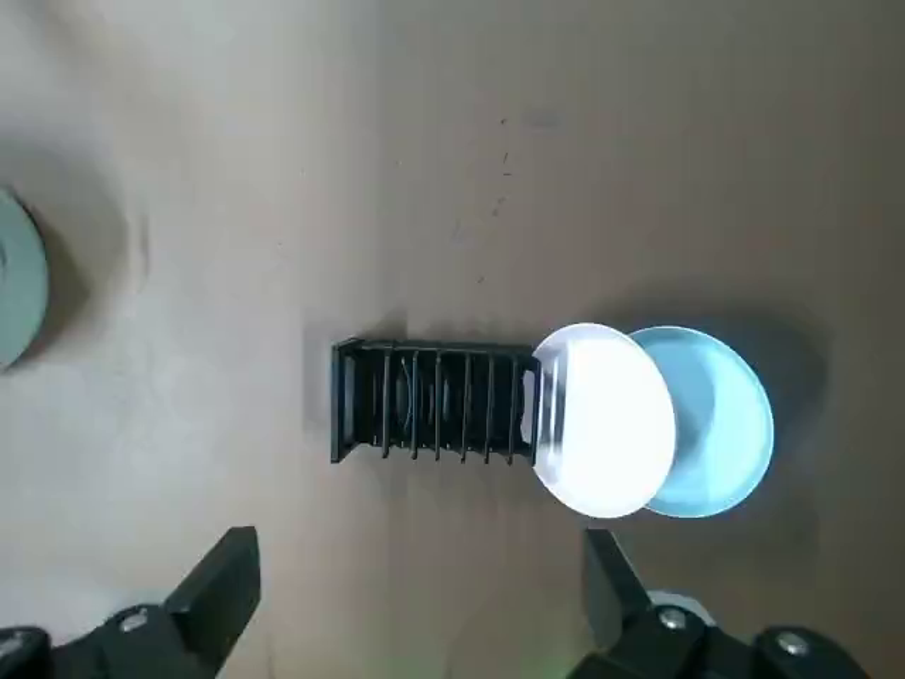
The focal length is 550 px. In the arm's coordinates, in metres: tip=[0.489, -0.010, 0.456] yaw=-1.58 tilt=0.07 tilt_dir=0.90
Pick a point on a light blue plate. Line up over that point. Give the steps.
Light blue plate: at (724, 416)
Spot straight below the gripper: (468, 364)
Error right in the image ≈ 0.242 m
Error up in the image ≈ -0.046 m
Image right, in the arm's axes = (cos(yaw), sin(yaw)) = (cos(-1.58), sin(-1.58)) = (-0.009, -1.000)
Image up, in the arm's axes = (-sin(yaw), cos(yaw)) = (1.000, -0.009)
Move = error right · image right + error up · image up = 0.242 · (-0.009, -1.000) + (-0.046) · (1.000, -0.009) = (-0.048, -0.242) m
New position = tip + move = (0.489, -0.010) + (-0.048, -0.242) = (0.441, -0.252) m
Distance to move = √((-0.048)² + (-0.242)²) = 0.247 m
Lined up already (within 0.02 m)? 0.247 ≥ 0.02, so no
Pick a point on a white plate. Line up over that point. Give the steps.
White plate: at (604, 420)
Spot straight below the gripper: (468, 364)
Error right in the image ≈ 0.135 m
Error up in the image ≈ -0.055 m
Image right, in the arm's axes = (cos(yaw), sin(yaw)) = (cos(-1.58), sin(-1.58)) = (-0.009, -1.000)
Image up, in the arm's axes = (-sin(yaw), cos(yaw)) = (1.000, -0.009)
Move = error right · image right + error up · image up = 0.135 · (-0.009, -1.000) + (-0.055) · (1.000, -0.009) = (-0.056, -0.135) m
New position = tip + move = (0.489, -0.010) + (-0.056, -0.135) = (0.433, -0.145) m
Distance to move = √((-0.056)² + (-0.135)²) = 0.146 m
Lined up already (within 0.02 m)? 0.146 ≥ 0.02, so no
